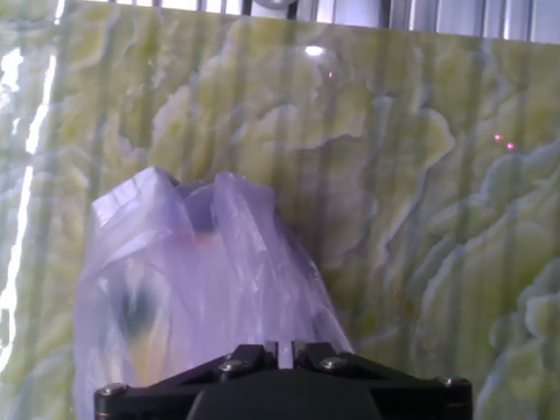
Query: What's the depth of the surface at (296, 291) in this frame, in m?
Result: About 0.354 m from the camera.
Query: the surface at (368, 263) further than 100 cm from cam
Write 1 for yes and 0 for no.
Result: 0
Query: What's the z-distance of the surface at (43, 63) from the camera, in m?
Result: 0.474 m from the camera.
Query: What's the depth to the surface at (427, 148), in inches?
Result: The depth is 17.6 in.
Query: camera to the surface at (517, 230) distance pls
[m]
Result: I'd estimate 0.441 m.
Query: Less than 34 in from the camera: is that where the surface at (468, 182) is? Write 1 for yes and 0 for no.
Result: 1
